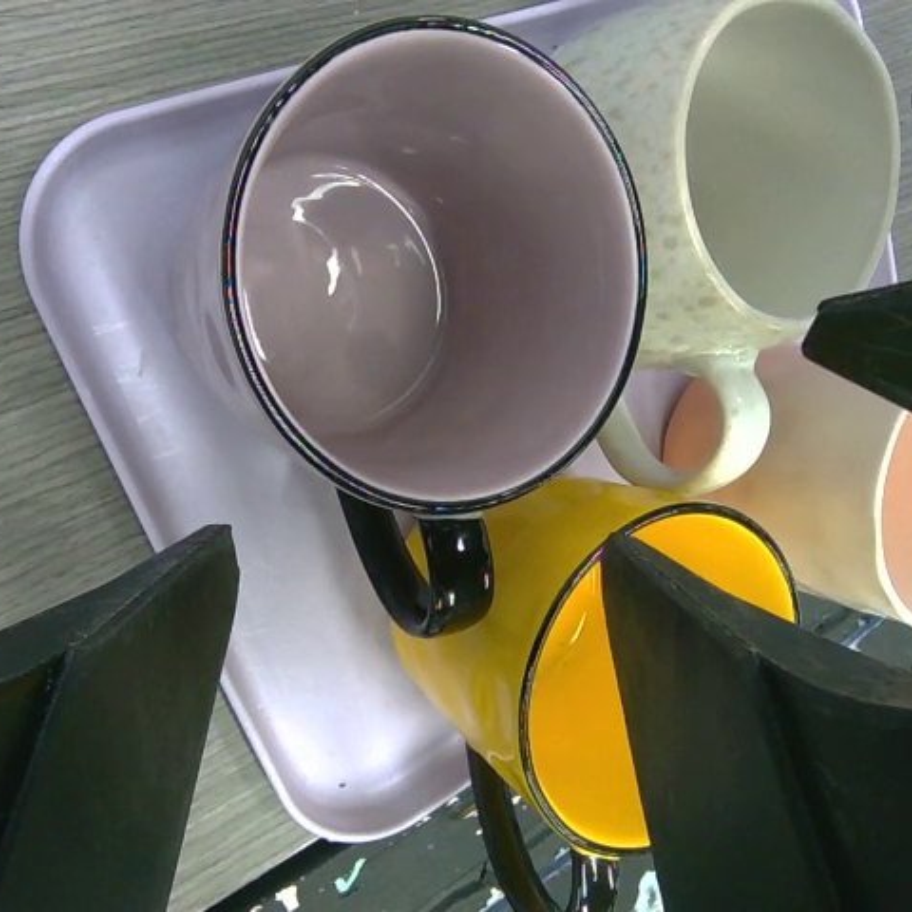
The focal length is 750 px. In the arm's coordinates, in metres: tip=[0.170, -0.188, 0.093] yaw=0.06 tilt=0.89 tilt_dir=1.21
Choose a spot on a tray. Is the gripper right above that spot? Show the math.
Tray: pixel (358, 755)
Going straight down, the gripper lands at: (331, 507)
Gap right in the image ≈ 0.020 m
Gap up in the image ≈ -0.086 m
Image right, in the arm's axes = (cos(yaw), sin(yaw)) = (cos(0.06), sin(0.06)) = (0.998, 0.060)
Image up, in the arm's axes = (-sin(yaw), cos(yaw)) = (-0.060, 0.998)
Move = gap right × image right + gap up × image up = 0.020 × (0.998, 0.060) + (-0.086) × (-0.060, 0.998) = (0.025, -0.085) m
Goal = tip + move = (0.170, -0.188) + (0.025, -0.085) = (0.195, -0.273) m
Distance to move = √(0.025² + (-0.085)²) = 0.089 m
Lined up (within 0.02 m)? 0.089 ≥ 0.02, so no
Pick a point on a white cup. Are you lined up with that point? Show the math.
White cup: pixel (751, 109)
Going straight down, the gripper lands at: (331, 507)
Gap right in the image ≈ 0.108 m
Gap up in the image ≈ 0.109 m
Image right, in the arm's axes = (cos(yaw), sin(yaw)) = (cos(0.06), sin(0.06)) = (0.998, 0.060)
Image up, in the arm's axes = (-sin(yaw), cos(yaw)) = (-0.060, 0.998)
Move = gap right × image right + gap up × image up = 0.108 × (0.998, 0.060) + 0.109 × (-0.060, 0.998) = (0.101, 0.115) m
Goal = tip + move = (0.170, -0.188) + (0.101, 0.115) = (0.271, -0.073) m
Distance to move = √(0.101² + 0.115²) = 0.153 m
Lined up (within 0.02 m)? 0.153 ≥ 0.02, so no
